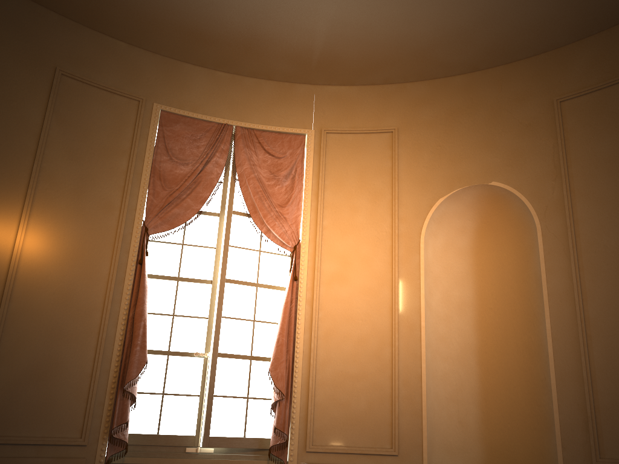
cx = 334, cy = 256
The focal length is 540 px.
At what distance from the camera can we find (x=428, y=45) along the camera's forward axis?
454 centimetres

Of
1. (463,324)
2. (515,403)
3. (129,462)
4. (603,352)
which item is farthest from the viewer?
(463,324)

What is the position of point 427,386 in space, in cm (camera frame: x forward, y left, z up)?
(417, -72, -101)

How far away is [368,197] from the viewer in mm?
4728

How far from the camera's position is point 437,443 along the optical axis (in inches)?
165

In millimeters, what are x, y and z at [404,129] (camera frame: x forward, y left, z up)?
(4885, -642, 1159)

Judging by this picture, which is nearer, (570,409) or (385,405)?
(570,409)

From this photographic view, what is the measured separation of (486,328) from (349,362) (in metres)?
1.23

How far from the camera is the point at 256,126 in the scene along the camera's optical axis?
4894mm

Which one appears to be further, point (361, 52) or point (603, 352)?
point (361, 52)

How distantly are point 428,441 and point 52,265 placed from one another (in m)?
3.08

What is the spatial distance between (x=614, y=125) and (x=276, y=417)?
3395 mm

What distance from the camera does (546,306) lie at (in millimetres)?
3978

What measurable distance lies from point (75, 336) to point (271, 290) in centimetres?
156

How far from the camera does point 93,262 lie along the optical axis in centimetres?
406

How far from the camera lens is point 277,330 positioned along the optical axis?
4.30m

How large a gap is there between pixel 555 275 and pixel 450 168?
4.22 ft

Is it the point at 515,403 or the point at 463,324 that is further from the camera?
the point at 463,324

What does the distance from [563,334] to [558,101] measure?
1.90 metres

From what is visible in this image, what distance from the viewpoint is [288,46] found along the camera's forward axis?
463 centimetres

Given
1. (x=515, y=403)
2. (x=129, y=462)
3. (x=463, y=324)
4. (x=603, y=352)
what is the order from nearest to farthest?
(x=603, y=352)
(x=129, y=462)
(x=515, y=403)
(x=463, y=324)

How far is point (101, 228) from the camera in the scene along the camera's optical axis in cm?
415

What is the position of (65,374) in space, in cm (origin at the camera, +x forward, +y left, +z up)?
(378, 189, -83)
